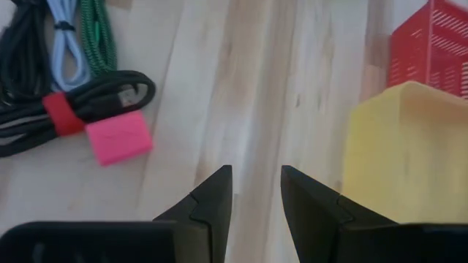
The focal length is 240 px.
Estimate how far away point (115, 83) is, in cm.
18.3
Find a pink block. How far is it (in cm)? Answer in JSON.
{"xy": [119, 135], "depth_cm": 17.3}
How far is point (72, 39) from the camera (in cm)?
18.6
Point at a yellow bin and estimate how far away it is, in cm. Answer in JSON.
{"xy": [406, 155], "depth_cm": 29.5}
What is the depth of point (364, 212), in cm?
6.3
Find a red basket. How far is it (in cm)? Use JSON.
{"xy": [429, 39], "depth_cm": 24.5}
